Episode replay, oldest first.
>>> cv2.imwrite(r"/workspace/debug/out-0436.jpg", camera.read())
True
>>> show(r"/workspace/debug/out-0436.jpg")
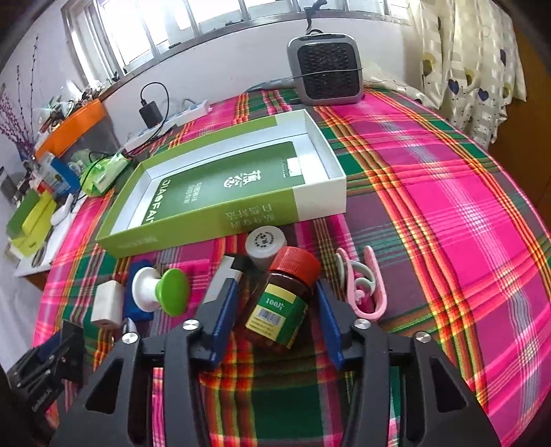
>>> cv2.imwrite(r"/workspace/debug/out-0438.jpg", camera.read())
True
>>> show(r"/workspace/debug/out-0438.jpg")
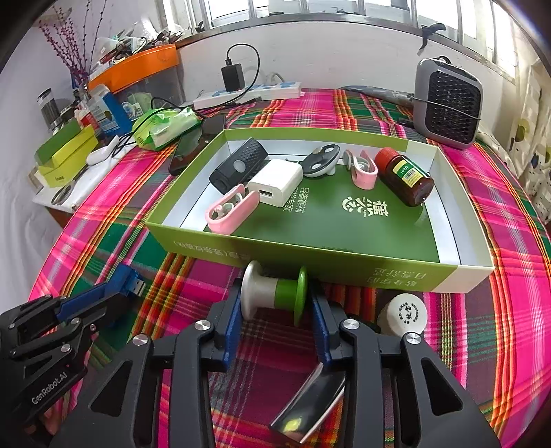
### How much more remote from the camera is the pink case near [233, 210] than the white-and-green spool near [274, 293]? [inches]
2.0

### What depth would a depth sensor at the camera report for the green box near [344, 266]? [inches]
4.1

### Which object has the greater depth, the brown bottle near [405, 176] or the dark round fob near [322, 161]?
dark round fob

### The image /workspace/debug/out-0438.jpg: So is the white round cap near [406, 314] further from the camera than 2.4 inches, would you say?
Yes

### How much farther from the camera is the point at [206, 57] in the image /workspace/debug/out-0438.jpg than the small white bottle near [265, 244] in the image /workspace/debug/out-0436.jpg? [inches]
11.7

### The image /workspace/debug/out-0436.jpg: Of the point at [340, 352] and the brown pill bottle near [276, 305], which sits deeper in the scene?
brown pill bottle near [276, 305]

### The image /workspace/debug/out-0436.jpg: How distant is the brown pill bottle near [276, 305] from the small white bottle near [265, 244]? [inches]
1.8

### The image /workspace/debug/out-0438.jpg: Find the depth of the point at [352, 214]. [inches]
6.2

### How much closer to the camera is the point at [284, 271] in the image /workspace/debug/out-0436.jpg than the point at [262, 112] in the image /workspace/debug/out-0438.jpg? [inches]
8.7

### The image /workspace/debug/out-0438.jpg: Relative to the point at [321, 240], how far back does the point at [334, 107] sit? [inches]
7.2

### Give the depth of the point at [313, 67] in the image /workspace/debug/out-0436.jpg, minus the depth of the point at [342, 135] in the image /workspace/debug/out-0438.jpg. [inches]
2.5

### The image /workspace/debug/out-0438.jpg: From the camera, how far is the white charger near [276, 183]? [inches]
6.2

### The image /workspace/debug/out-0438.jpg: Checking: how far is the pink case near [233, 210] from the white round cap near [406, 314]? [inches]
5.1

